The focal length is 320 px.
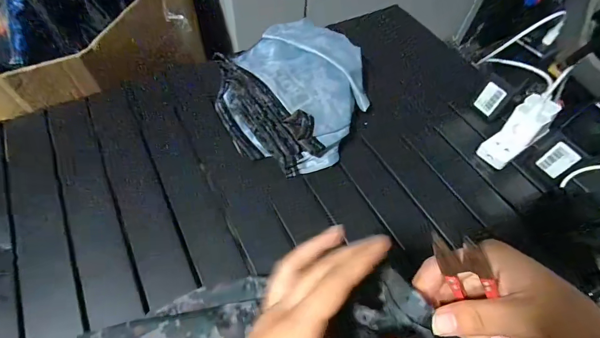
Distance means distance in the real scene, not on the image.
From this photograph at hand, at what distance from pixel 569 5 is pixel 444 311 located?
1048mm

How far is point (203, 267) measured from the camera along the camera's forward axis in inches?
15.06

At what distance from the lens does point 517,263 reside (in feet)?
0.657

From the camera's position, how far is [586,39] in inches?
34.16

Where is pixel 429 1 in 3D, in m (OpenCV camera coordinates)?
(0.442, -0.570, 1.105)

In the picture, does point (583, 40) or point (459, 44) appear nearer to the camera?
point (583, 40)

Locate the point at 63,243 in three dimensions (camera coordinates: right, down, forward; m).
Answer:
(-0.286, 0.090, 0.391)

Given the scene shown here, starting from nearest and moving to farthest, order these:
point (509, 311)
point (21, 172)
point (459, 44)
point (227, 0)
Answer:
point (509, 311) < point (21, 172) < point (227, 0) < point (459, 44)

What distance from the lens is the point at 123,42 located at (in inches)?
20.89

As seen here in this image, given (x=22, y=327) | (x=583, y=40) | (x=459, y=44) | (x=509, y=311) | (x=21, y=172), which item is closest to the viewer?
(x=509, y=311)

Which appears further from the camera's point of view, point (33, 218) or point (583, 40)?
point (583, 40)

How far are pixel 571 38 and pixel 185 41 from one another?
100.3 centimetres

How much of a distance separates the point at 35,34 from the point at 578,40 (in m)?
1.243

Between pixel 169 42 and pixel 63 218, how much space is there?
0.358 m

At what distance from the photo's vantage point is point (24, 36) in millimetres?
526

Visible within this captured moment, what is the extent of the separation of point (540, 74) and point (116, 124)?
1.992 feet

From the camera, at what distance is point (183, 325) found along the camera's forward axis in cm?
33.7

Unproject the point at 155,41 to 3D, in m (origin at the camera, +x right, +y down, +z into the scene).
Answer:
(-0.255, -0.226, 0.572)

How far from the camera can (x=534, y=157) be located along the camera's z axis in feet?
1.562

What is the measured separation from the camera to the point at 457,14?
3.512 ft

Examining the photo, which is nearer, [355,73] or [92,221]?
[92,221]

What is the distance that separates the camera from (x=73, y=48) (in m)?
0.544

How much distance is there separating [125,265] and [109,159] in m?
0.165
